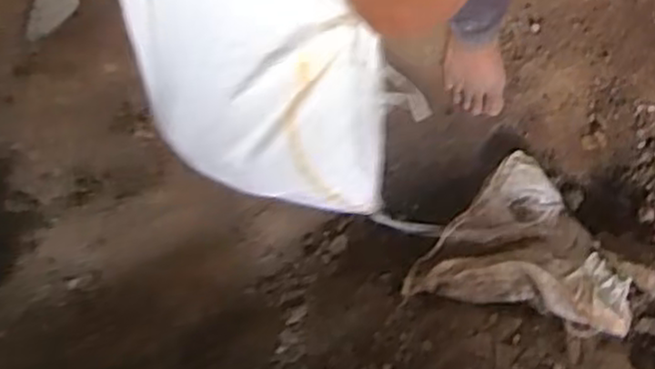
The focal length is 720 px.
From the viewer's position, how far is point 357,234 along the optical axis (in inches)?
42.48

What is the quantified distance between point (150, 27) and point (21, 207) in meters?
0.572

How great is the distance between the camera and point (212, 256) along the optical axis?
3.785ft

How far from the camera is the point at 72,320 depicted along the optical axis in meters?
1.167

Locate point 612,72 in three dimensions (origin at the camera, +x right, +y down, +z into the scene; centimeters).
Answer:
(45.0, -17.7, 106.7)

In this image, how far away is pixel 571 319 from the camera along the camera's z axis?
909mm

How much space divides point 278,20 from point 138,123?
596mm

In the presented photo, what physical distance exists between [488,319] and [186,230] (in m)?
0.483

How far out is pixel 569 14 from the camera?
1.111 m

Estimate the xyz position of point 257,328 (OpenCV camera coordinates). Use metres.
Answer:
(-0.085, 0.200, 1.083)

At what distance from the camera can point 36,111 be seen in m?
1.295

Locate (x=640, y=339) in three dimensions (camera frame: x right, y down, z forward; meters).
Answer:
(0.432, 0.217, 0.942)

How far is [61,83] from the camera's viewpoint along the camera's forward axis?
1.290 metres

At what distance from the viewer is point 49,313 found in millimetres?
1173

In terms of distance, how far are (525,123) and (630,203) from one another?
0.204 meters

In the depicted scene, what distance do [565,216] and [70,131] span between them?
79.1cm

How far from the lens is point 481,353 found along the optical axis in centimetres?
94.9
